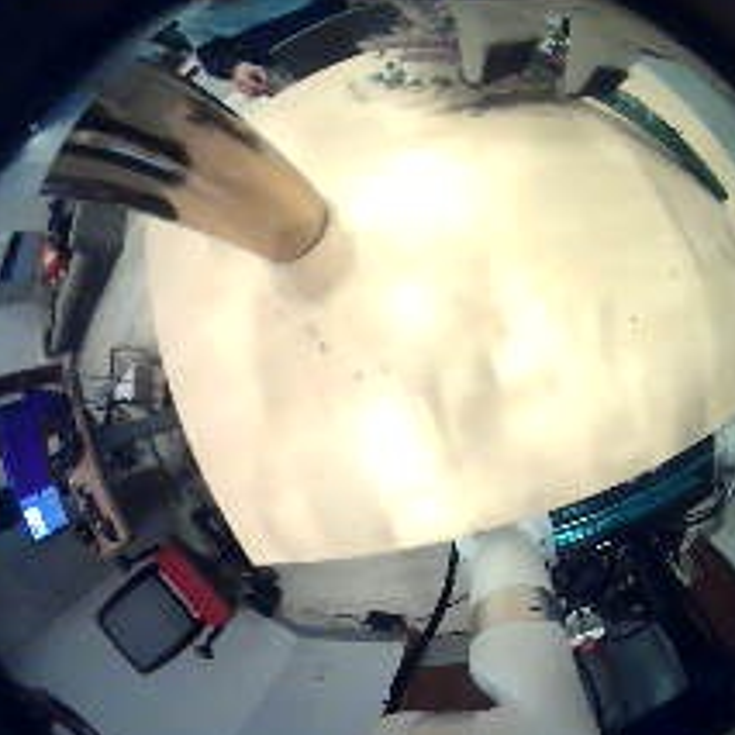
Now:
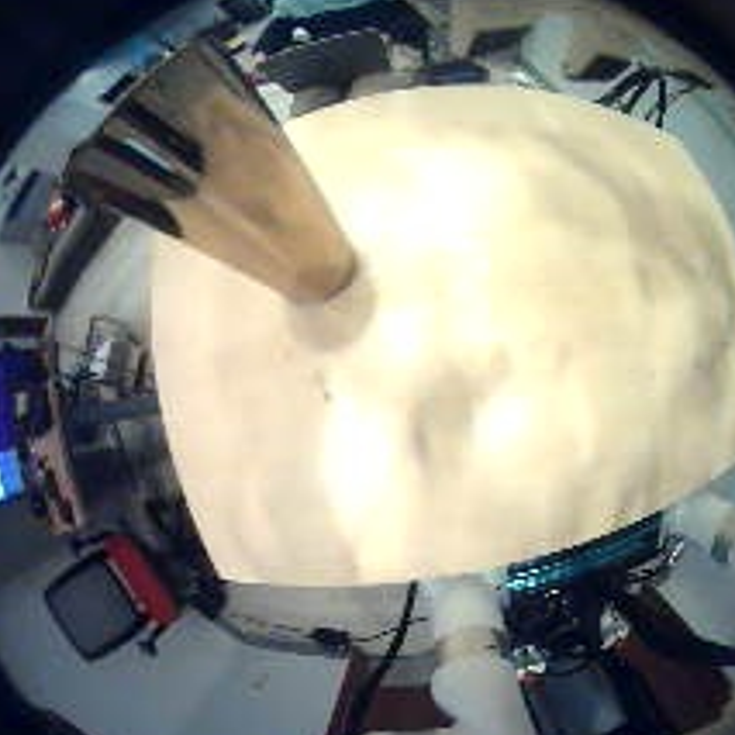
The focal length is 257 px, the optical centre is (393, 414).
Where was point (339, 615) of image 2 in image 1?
[392, 597]
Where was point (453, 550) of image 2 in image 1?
[488, 501]
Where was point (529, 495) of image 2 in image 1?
[564, 428]
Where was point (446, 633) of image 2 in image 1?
[483, 595]
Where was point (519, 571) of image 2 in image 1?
[565, 520]
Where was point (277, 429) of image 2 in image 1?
[289, 396]
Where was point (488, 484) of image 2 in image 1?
[515, 421]
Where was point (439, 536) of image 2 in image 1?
[471, 487]
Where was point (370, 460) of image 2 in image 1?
[385, 412]
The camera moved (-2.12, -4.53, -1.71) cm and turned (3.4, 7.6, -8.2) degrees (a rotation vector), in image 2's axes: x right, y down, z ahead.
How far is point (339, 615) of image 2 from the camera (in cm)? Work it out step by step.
Match in image 1: (392, 597)
Lens distortion: too large to triangulate
Estimated depth ≈ 114.1 cm
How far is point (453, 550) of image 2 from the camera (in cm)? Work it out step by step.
Match in image 1: (488, 501)
Lens distortion: too large to triangulate
Estimated depth ≈ 31.3 cm
